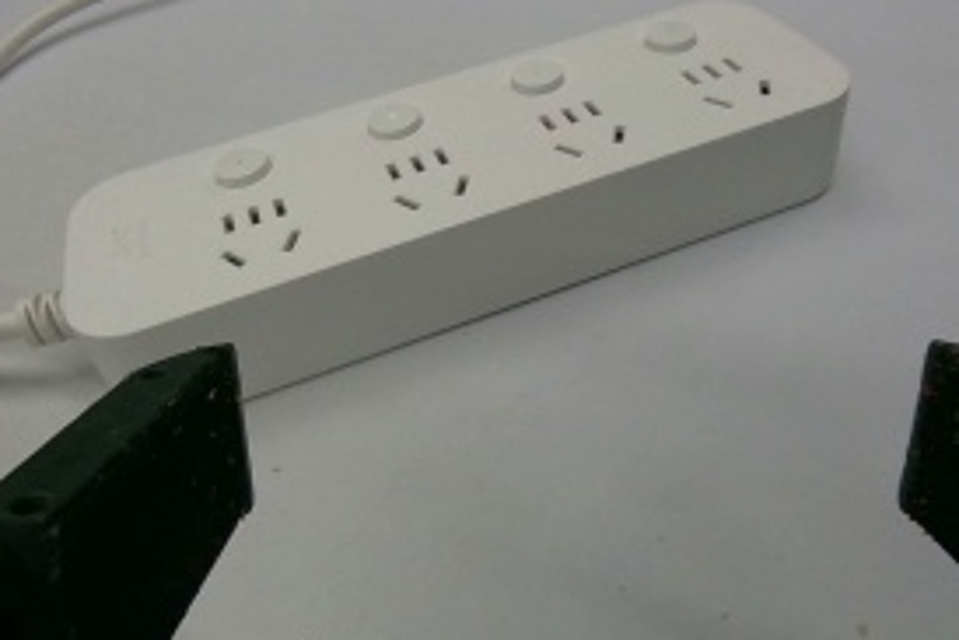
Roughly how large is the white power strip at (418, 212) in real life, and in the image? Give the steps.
True span ≈ 19.6 cm
Opposite edges: (70, 320), (846, 80)
Span in the image = √((846 - 70)² + (320 - 80)²) = 812 px
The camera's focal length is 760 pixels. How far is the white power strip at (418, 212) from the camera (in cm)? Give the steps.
Distance from the camera = focal length · true span / span in the image = 760 · 19.6 / 812 = 18.3 cm
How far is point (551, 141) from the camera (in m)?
0.192
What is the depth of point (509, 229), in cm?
18.0
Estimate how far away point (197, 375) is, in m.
0.085
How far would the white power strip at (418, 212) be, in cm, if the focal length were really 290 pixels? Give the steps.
Distance from the camera = focal length · true span / span in the image = 290 · 19.6 / 812 = 7.0 cm
